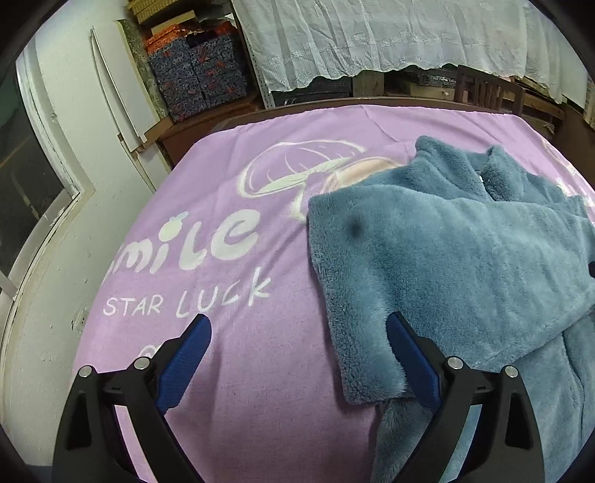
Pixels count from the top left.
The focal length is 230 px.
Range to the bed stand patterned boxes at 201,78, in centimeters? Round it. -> 88 cm from the camera.
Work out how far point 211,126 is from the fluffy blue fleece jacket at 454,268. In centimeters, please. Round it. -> They're about 122 cm apart.
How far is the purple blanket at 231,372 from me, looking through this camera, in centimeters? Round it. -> The camera is 12 cm from the purple blanket at 231,372.
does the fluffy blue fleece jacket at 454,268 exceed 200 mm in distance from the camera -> No.
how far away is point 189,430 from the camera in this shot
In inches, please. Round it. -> Its depth is about 4 in.
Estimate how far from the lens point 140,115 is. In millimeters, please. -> Around 821 mm.
